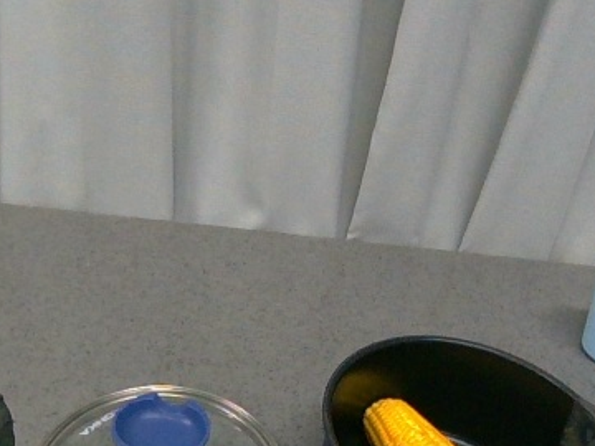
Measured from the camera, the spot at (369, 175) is 70cm away.
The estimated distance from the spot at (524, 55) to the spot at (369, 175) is 18cm.
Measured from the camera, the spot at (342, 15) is 63cm away.
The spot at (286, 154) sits 70cm from the camera.
